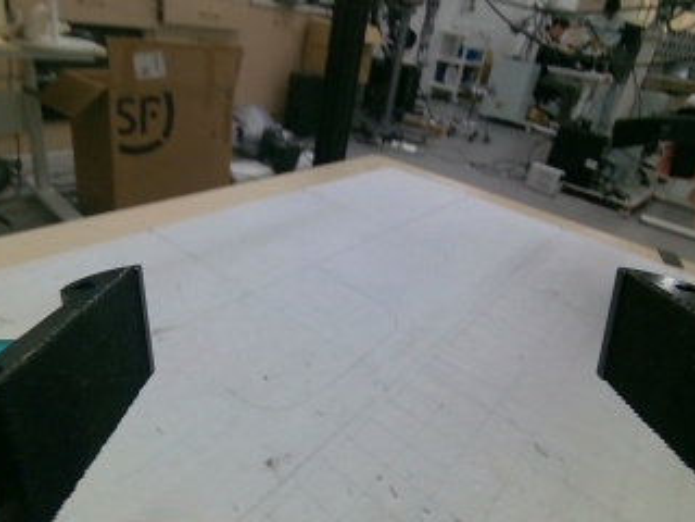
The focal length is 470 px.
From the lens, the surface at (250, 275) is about 0.369 m away.
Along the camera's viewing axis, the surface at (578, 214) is 2.770 m out.
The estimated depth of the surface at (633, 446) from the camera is 0.273 m.
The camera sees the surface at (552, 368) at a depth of 0.327 m.
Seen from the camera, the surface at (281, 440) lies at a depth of 0.235 m.
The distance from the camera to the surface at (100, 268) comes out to 0.342 m.
